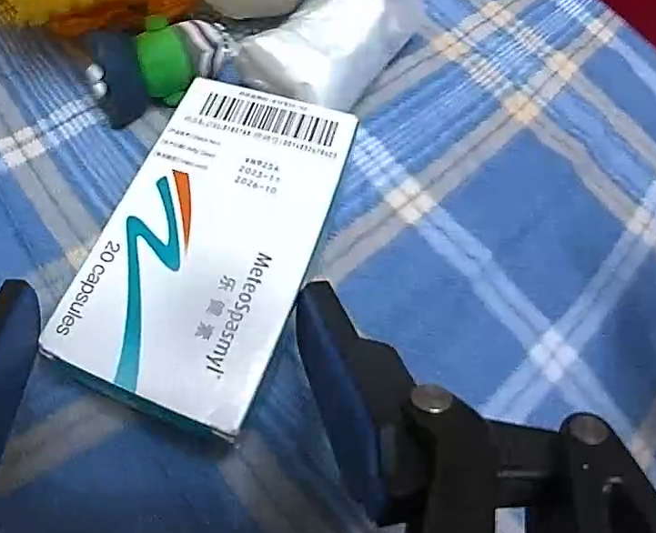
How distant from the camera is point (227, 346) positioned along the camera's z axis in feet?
0.377

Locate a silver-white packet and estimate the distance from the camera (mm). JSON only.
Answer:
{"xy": [336, 44], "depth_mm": 161}

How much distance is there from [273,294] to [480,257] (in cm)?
7.6

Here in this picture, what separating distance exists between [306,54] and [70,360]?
0.107 metres

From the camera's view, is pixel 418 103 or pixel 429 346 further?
pixel 418 103

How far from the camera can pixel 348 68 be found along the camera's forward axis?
0.164 metres

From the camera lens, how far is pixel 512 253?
171 mm

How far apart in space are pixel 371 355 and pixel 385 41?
0.380ft

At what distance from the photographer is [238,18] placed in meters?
0.176

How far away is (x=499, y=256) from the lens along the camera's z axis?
0.558ft

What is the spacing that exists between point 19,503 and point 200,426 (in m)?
0.053

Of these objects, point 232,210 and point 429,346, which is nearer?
point 232,210

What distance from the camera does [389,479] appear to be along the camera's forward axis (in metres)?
0.078

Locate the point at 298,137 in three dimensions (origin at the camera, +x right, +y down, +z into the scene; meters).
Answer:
(-0.007, -0.033, 0.140)

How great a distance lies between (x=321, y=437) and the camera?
0.137 metres

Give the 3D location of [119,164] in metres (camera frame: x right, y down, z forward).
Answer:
(-0.062, -0.030, 0.156)

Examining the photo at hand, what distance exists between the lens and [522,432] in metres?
0.088
